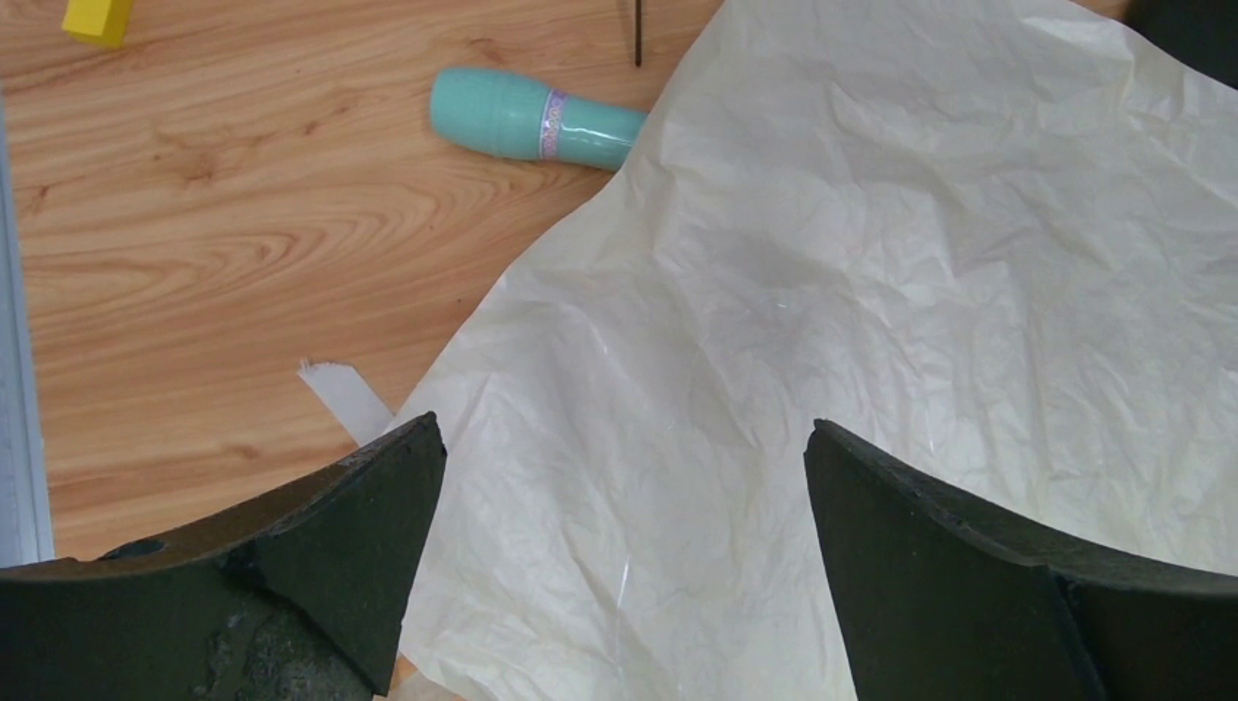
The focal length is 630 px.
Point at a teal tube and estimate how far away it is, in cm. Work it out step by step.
Pixel: (501, 113)
Endpoints: (523, 159), (544, 83)
Span in pixels = sqrt((544 - 523)**2 + (159 - 83)**2) = 79 px
Physical span ~ 4.0 cm
Depth = focal length * physical span / span in pixels = 630 * 4.0 / 79 = 31.9 cm
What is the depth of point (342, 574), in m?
0.10
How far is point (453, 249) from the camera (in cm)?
36.0
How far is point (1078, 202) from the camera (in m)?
0.36
